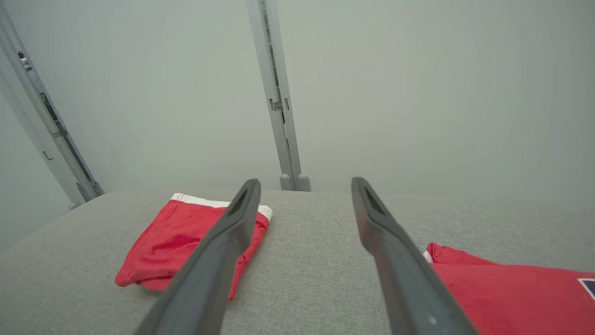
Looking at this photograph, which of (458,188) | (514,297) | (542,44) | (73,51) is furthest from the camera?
(73,51)

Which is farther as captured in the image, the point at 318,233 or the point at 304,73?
the point at 304,73

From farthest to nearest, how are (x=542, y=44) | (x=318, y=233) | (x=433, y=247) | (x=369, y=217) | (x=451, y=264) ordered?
(x=542, y=44) → (x=318, y=233) → (x=433, y=247) → (x=451, y=264) → (x=369, y=217)

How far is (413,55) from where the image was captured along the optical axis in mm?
569

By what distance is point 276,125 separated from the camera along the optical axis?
2.489 feet

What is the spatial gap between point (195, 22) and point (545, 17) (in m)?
0.885

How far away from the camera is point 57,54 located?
847 mm

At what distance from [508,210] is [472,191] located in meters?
0.388

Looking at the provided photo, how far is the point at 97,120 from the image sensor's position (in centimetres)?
94.3

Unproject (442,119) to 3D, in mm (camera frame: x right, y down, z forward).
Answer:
(390, -126, 615)

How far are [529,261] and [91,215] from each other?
0.770 metres

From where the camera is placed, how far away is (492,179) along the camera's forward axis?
2.127ft

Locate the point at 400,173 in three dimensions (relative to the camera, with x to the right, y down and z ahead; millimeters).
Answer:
(319, 22, 713)

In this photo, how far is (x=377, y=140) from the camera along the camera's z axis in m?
0.687

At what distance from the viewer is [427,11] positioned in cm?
52.3

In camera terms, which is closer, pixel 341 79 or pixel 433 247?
pixel 433 247

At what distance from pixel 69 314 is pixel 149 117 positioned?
2.496 ft

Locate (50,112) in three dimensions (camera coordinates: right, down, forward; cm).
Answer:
(-112.5, -24.5, 98.4)

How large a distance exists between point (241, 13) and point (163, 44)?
0.969ft

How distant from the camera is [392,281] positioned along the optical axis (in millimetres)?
64

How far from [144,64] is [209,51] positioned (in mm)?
269

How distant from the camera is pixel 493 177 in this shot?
645 mm

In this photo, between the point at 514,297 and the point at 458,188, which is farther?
the point at 458,188
